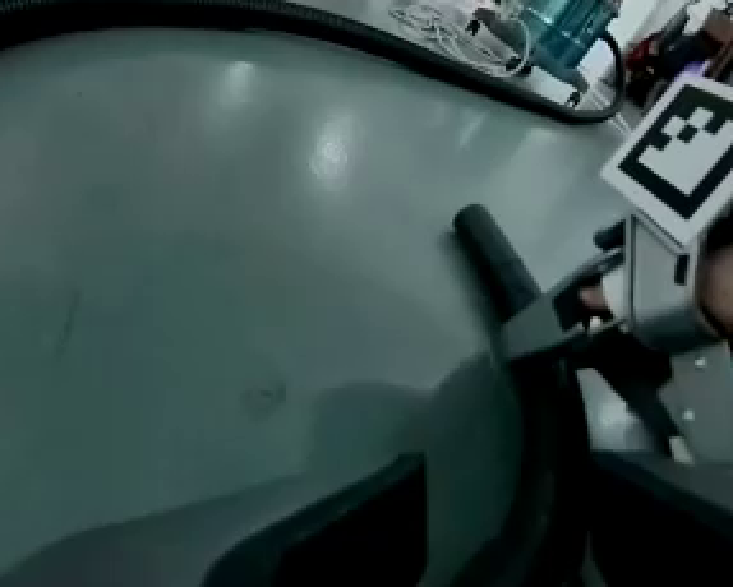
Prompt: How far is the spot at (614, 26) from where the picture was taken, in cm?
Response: Depth: 289.2 centimeters.

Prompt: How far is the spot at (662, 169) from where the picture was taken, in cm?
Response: Depth: 11.5 centimeters.

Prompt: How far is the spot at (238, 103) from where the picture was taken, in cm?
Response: Depth: 30.5 centimeters.

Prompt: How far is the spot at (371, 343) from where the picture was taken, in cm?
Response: Depth: 21.5 centimeters.

